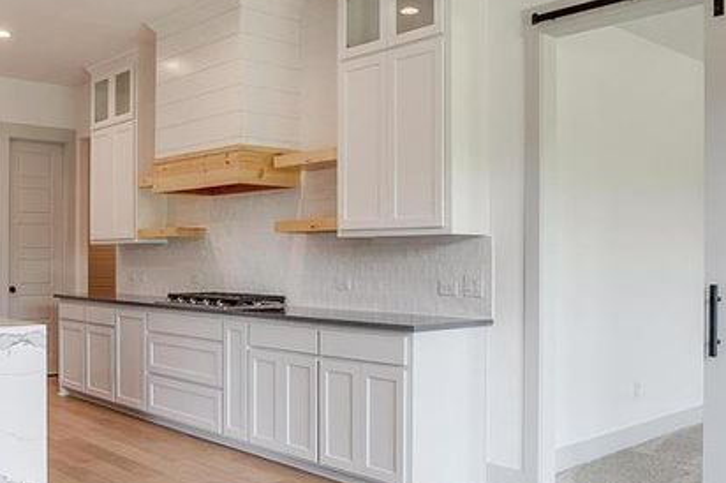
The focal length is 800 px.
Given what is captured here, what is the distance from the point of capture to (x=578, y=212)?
4.64m

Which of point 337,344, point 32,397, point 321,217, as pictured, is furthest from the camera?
point 321,217

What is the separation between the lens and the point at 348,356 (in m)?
3.99

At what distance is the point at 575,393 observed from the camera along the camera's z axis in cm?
455

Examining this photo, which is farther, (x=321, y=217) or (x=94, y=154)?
(x=94, y=154)

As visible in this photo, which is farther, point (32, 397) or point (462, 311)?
point (462, 311)

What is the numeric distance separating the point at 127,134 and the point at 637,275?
12.5 feet

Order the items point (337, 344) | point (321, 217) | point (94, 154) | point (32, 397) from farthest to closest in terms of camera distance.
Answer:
point (94, 154), point (321, 217), point (337, 344), point (32, 397)

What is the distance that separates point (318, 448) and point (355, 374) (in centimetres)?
49

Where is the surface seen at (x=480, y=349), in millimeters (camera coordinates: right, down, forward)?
(583, 556, 4109)

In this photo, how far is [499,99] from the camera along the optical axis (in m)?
4.12

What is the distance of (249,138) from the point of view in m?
4.90

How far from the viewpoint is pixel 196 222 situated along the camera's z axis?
6.02m

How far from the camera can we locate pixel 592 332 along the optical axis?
469cm

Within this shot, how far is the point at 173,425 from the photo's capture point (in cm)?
517

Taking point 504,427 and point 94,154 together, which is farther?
point 94,154

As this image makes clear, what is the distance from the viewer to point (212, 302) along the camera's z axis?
5274mm

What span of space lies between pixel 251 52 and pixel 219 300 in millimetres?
1637

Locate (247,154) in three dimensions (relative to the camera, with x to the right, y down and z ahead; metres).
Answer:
(-0.74, -0.54, 5.00)

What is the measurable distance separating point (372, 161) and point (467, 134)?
53 centimetres

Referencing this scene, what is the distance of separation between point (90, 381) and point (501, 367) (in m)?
3.39

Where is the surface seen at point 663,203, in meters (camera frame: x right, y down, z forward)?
(1.97, -0.24, 5.53)

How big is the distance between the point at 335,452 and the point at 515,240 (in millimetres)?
1392
